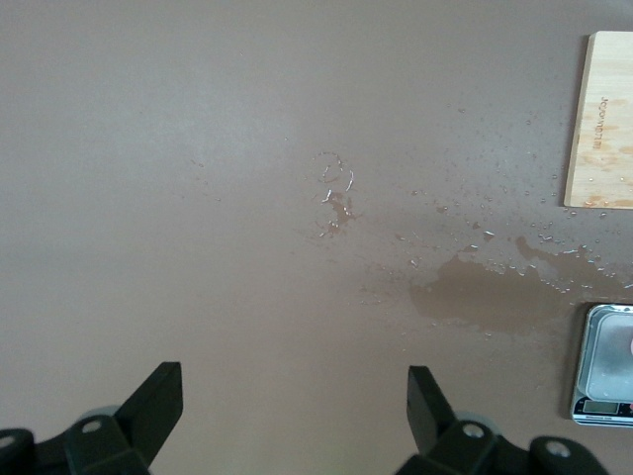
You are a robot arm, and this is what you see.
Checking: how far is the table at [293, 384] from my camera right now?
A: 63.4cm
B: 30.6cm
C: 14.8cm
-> A
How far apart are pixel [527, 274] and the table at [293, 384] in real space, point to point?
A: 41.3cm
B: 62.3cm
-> A
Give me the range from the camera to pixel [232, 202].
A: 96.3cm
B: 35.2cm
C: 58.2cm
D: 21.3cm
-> C
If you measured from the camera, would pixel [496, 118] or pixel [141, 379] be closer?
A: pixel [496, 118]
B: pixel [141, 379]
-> A
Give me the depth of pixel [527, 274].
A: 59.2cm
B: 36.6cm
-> A
